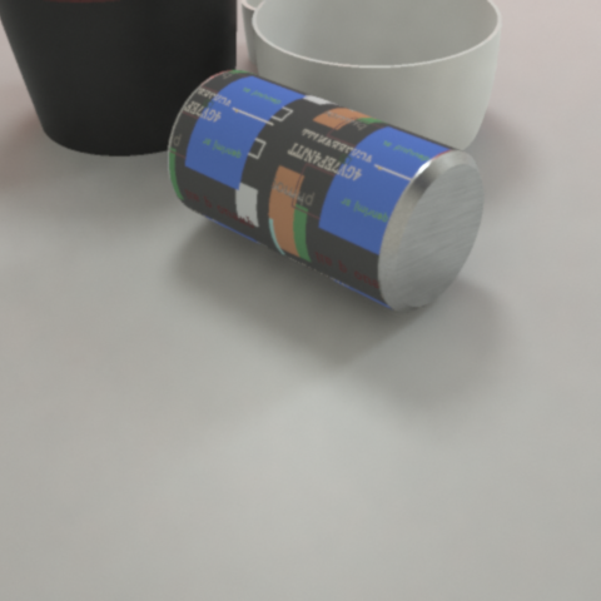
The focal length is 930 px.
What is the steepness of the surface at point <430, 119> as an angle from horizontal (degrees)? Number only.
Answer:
84
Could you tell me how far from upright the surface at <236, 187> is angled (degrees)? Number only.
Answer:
14
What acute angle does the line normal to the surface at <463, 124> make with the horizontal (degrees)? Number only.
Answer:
10
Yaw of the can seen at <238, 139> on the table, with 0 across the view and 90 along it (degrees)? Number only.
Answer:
42
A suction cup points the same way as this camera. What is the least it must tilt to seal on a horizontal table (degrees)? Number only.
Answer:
52
